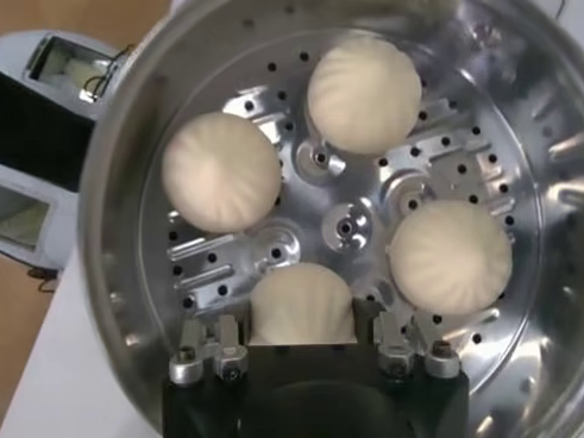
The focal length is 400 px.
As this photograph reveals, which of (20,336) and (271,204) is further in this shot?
(20,336)

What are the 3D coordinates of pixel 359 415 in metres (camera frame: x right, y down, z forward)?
(0.020, 0.058, 0.115)

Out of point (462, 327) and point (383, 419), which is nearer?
point (383, 419)

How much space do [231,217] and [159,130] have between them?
0.075 meters

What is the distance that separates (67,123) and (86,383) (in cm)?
63.8

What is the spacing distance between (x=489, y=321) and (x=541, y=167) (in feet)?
0.337

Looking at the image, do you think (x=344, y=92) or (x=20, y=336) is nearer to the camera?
(x=344, y=92)

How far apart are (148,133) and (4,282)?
1.176m

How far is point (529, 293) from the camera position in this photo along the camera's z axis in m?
0.244

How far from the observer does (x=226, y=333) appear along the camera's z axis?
0.568ft

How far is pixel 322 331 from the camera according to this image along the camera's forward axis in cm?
22.8

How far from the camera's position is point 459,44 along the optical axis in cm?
25.4

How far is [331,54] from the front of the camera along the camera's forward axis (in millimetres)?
241

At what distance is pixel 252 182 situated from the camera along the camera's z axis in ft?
0.746

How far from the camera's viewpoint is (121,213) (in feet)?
0.722

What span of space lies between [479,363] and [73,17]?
4.551 feet

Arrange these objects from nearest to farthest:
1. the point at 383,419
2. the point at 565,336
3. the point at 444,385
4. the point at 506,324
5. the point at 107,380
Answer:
the point at 383,419
the point at 444,385
the point at 565,336
the point at 506,324
the point at 107,380

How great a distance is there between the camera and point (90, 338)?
40.7 centimetres

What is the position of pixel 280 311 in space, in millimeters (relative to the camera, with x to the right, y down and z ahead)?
(-7, 54, 232)

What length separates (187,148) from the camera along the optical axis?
222 mm

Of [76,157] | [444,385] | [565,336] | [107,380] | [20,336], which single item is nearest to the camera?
[444,385]

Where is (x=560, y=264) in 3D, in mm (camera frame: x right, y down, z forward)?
(160, 27, 231)

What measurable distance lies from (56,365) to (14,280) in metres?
0.905
